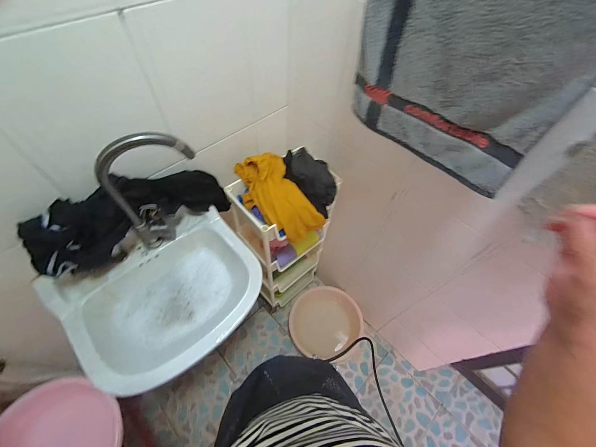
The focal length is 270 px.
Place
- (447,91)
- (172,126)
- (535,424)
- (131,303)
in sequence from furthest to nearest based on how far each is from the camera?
(131,303) > (172,126) > (447,91) > (535,424)

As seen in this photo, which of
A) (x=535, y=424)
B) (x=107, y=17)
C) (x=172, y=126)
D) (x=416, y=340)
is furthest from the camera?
(x=416, y=340)

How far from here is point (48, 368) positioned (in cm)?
97.8

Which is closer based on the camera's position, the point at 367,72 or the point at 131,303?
the point at 367,72

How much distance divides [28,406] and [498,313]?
1.558 metres

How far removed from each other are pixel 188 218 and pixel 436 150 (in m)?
0.695

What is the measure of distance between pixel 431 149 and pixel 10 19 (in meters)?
0.708

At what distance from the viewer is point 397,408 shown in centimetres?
140.4

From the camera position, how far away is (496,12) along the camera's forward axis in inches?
13.01

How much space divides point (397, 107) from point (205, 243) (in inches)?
25.00

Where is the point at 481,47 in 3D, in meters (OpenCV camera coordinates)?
(0.247, -0.236, 0.358)

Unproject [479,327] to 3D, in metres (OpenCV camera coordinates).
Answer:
(0.606, 0.349, 0.891)

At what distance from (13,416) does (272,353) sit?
101.2 centimetres

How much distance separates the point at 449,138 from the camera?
46.0 cm

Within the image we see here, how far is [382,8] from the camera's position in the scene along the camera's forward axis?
41.4 centimetres

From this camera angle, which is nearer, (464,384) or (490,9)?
(490,9)

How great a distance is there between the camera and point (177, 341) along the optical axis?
2.301 ft

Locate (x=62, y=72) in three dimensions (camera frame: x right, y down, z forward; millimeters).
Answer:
(-439, -282, 496)

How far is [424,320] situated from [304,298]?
0.588m

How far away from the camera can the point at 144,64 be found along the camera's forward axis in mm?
549

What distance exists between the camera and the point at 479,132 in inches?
16.62

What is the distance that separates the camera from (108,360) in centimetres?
65.0

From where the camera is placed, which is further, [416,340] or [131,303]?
[416,340]
